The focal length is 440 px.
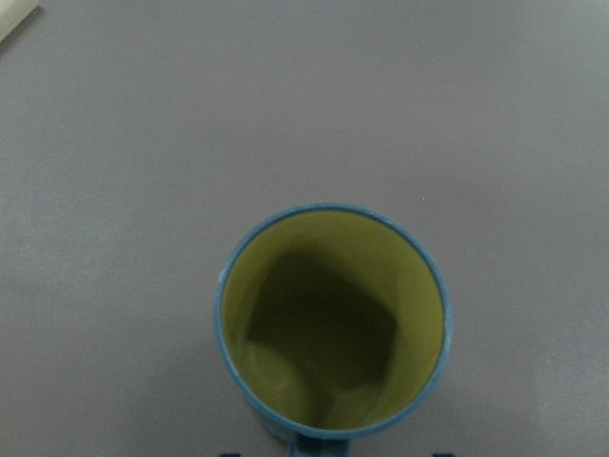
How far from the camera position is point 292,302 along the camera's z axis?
244 millimetres

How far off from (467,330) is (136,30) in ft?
1.10

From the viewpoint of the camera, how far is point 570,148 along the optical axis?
0.33 meters

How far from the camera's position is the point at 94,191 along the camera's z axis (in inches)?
11.05

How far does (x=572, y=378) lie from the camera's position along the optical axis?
24.7 centimetres

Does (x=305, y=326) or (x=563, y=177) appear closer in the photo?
(x=305, y=326)

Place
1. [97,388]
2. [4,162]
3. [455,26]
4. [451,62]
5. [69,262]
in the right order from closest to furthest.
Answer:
[97,388] < [69,262] < [4,162] < [451,62] < [455,26]

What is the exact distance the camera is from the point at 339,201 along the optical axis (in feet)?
0.96

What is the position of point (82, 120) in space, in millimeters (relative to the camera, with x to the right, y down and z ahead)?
(-155, -77, 308)

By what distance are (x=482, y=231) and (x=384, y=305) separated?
11.3cm

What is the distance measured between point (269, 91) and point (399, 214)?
137mm

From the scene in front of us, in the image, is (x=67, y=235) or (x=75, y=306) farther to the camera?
(x=67, y=235)

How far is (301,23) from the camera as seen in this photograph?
1.240 feet

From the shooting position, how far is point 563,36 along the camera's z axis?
1.304 ft

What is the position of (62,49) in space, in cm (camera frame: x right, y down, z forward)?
(-18.7, -13.9, 34.0)

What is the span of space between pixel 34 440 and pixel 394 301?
0.18 meters

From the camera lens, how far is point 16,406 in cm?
21.8

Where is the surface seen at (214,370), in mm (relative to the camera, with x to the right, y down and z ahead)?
(-48, 74, 234)

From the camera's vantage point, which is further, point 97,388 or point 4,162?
point 4,162

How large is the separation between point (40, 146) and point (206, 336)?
176 millimetres

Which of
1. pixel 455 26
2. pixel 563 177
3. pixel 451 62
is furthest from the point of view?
pixel 455 26

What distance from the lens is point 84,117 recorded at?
1.014 ft

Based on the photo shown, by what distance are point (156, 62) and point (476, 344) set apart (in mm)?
302
